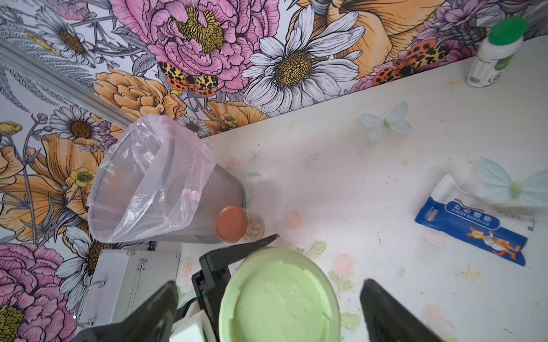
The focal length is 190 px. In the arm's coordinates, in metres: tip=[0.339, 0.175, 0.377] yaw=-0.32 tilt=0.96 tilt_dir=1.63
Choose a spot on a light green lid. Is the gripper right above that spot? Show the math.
Light green lid: pixel (281, 299)
Spot straight below the gripper: (300, 282)
Error right in the picture ≈ -0.013 m
Error up in the picture ≈ -0.011 m
Picture right, in the arm's axes = (cos(yaw), sin(yaw)) = (cos(-0.32), sin(-0.32)) = (0.949, -0.315)
Picture up, in the arm's axes = (-sin(yaw), cos(yaw)) = (0.315, 0.949)
Move = error right × picture right + error up × picture up = -0.013 × (0.949, -0.315) + (-0.011) × (0.315, 0.949) = (-0.016, -0.006) m
Target = tip + move = (0.339, 0.175) + (-0.016, -0.006) = (0.323, 0.169) m
Length of the move = √((-0.016)² + (-0.006)²) = 0.017 m
Lined up (within 0.02 m)? 0.017 < 0.02, so yes
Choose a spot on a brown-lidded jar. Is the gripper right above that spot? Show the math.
Brown-lidded jar: pixel (231, 224)
Spot straight below the gripper: (300, 282)
Error right in the picture ≈ -0.240 m
Error up in the picture ≈ 0.092 m
Picture right, in the arm's axes = (cos(yaw), sin(yaw)) = (cos(-0.32), sin(-0.32)) = (0.949, -0.315)
Picture up, in the arm's axes = (-sin(yaw), cos(yaw)) = (0.315, 0.949)
Move = error right × picture right + error up × picture up = -0.240 × (0.949, -0.315) + 0.092 × (0.315, 0.949) = (-0.199, 0.163) m
Target = tip + move = (0.339, 0.175) + (-0.199, 0.163) = (0.140, 0.338) m
Length of the move = √((-0.199)² + 0.163²) = 0.257 m
Lined up (within 0.02 m)? 0.257 ≥ 0.02, so no
